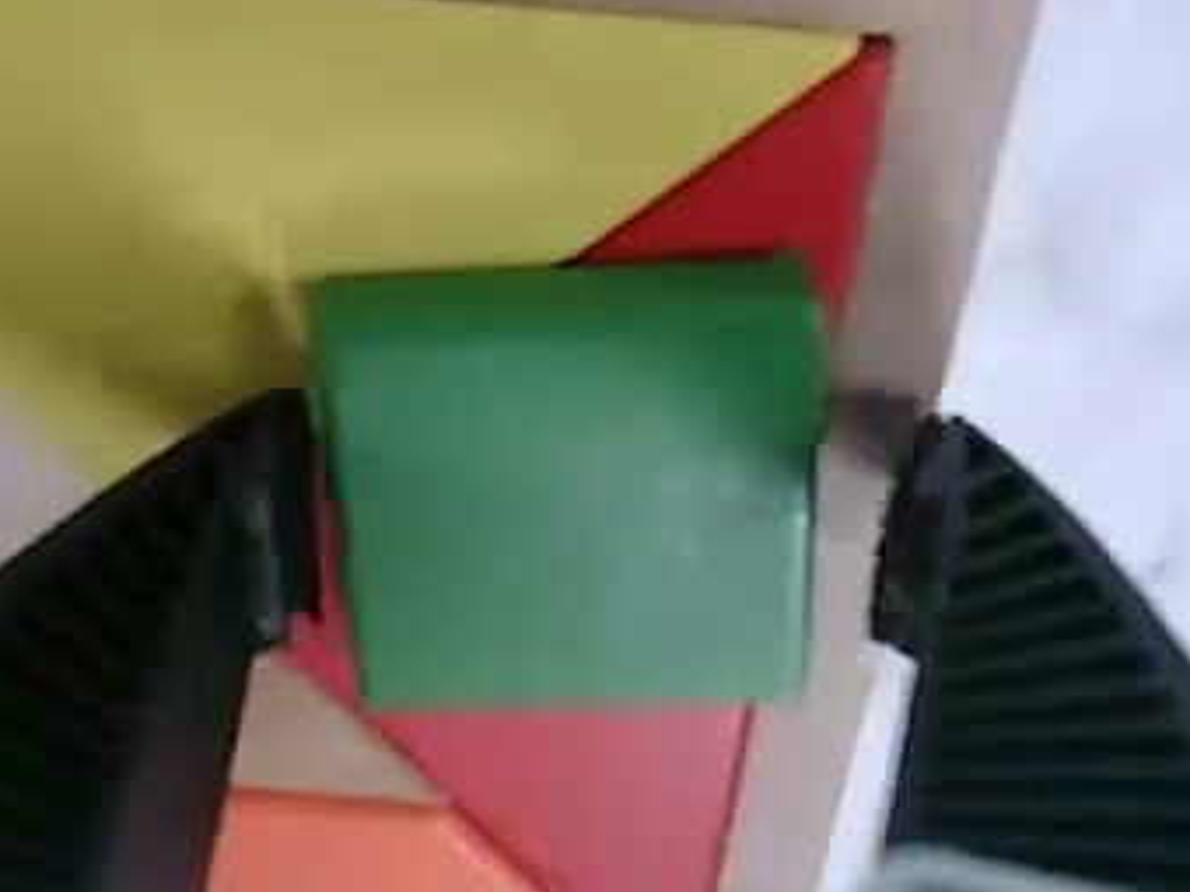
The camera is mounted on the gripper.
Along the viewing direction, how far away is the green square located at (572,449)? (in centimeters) About 11.9 cm
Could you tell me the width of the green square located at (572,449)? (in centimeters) About 3.6 cm
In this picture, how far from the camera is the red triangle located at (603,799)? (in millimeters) About 143 mm
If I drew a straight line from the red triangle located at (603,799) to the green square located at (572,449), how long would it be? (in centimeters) About 4.2 cm
